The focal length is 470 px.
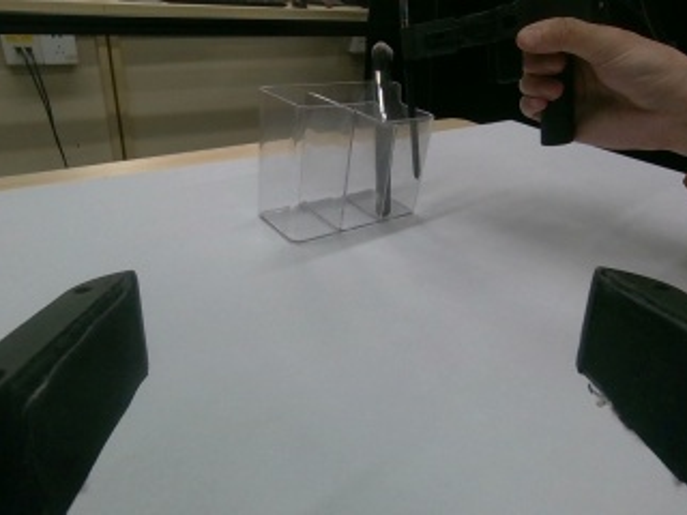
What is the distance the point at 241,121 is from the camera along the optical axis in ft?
5.539

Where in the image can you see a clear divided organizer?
(318, 162)

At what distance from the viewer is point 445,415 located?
0.221 meters

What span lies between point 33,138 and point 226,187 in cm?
117.0

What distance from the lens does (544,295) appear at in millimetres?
321

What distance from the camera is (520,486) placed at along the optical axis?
194 millimetres

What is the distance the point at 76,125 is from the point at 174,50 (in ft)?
1.243

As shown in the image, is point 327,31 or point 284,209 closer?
point 284,209

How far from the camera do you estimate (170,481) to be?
176mm

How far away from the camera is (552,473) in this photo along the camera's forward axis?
20.1 cm

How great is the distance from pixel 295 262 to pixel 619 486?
213 mm

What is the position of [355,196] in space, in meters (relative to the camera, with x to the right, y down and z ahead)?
(0.008, -0.046, 0.353)

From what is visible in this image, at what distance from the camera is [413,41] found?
34.6 cm

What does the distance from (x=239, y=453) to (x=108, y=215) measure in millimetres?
243

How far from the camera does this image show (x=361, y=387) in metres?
0.229

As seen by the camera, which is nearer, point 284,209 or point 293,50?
point 284,209

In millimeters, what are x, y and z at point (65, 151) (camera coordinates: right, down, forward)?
(-828, -316, 1334)

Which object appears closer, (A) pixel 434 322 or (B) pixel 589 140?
(A) pixel 434 322
